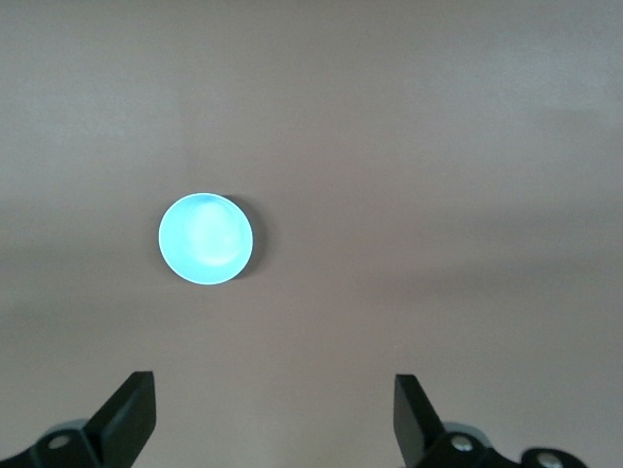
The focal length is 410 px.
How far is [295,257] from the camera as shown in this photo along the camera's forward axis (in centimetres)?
56.5

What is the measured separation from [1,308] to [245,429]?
1.294ft

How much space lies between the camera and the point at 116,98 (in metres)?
0.525

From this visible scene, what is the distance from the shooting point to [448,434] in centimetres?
10.9

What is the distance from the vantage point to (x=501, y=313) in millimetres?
576

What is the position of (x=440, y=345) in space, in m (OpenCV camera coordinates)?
(0.183, 0.158, 0.585)

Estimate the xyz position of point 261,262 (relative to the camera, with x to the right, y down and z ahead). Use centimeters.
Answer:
(-7.0, 3.9, 56.7)

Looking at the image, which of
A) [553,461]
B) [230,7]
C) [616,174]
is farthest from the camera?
[616,174]

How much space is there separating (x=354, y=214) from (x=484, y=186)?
6.97 inches

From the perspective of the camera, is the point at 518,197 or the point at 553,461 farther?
the point at 518,197

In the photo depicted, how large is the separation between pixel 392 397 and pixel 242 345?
0.232 metres

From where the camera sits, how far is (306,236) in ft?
1.837

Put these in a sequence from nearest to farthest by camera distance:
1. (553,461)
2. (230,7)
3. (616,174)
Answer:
(553,461), (230,7), (616,174)

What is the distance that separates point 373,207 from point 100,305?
40.9cm

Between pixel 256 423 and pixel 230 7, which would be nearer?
pixel 230 7

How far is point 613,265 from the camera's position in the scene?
564 mm

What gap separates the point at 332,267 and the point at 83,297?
0.356 metres

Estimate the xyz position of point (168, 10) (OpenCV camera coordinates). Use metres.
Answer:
(-0.178, -0.280, 0.506)

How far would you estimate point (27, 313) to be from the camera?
58.0cm

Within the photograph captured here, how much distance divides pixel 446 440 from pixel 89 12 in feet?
1.991

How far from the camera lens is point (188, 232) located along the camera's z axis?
556 millimetres

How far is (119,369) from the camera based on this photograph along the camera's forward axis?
1.952 feet

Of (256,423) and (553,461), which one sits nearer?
(553,461)
